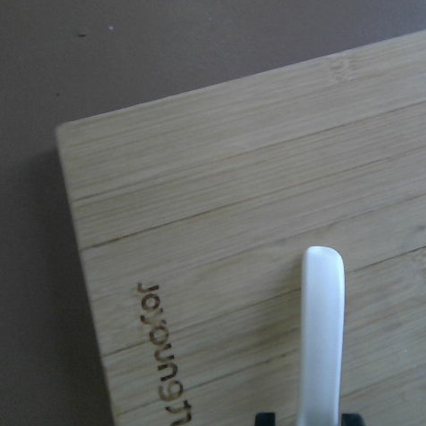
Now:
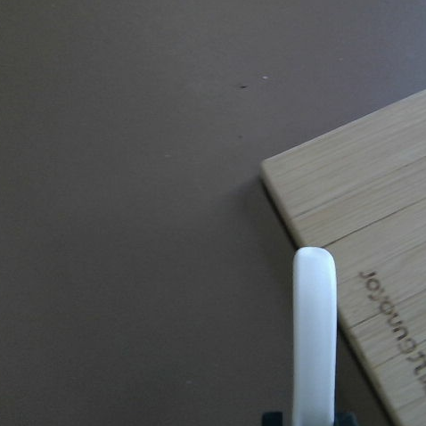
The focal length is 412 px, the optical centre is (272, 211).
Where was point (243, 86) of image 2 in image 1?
[81, 35]
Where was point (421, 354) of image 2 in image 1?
[186, 404]
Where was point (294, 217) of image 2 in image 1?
[76, 200]
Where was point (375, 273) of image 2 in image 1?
[159, 287]
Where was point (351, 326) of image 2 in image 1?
[105, 354]
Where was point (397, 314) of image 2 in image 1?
[170, 345]
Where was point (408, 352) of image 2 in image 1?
[170, 399]
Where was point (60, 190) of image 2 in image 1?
out of view
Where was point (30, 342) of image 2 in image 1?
out of view
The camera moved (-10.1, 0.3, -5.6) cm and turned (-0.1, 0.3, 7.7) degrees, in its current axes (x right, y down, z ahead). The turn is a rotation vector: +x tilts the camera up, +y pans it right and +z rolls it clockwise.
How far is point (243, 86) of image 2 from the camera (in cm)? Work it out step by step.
Same point in image 1: (81, 35)
Lens distortion: small
Without the rotation = (81, 35) rotated by (0.1, -0.3, -7.7) degrees = (56, 61)
Parallax in x = 56 - 243 = -187 px
Pixels from centre = 56 - 272 = -216 px
Depth = (focal length · move right - pixels from centre · move ahead) / parallax = (412 · (-10.1) - (-216) · (-5.6)) / (-187) = (-4161.2 - 1209.6) / (-187) = -5370.8 / (-187) = 28.7 cm
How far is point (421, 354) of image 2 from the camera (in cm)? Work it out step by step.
Same point in image 1: (186, 404)
Lens distortion: small
Without the rotation = (186, 404) rotated by (0.1, -0.3, -7.7) degrees = (210, 413)
Parallax in x = 210 - 421 = -211 px
Pixels from centre = 210 - 272 = -62 px
Depth = (focal length · move right - pixels from centre · move ahead) / parallax = (412 · (-10.1) - (-62) · (-5.6)) / (-211) = (-4161.2 - 347.2) / (-211) = -4508.4 / (-211) = 21.4 cm
